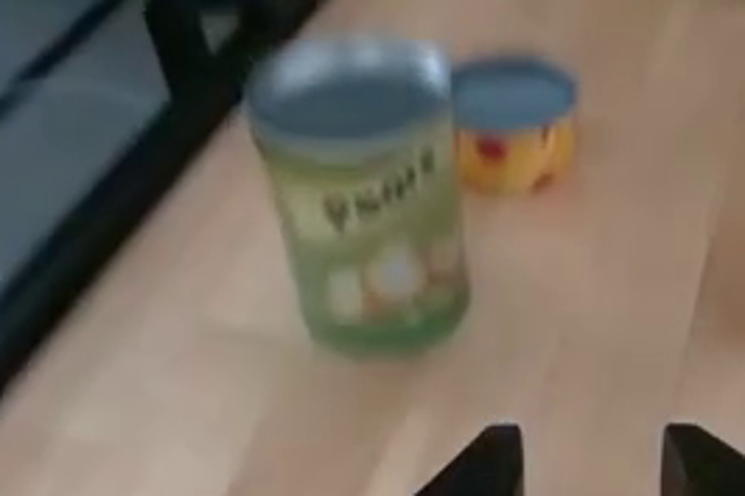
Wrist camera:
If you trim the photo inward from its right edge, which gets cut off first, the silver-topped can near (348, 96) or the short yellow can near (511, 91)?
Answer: the short yellow can
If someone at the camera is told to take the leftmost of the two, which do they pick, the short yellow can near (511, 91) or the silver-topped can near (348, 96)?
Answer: the silver-topped can
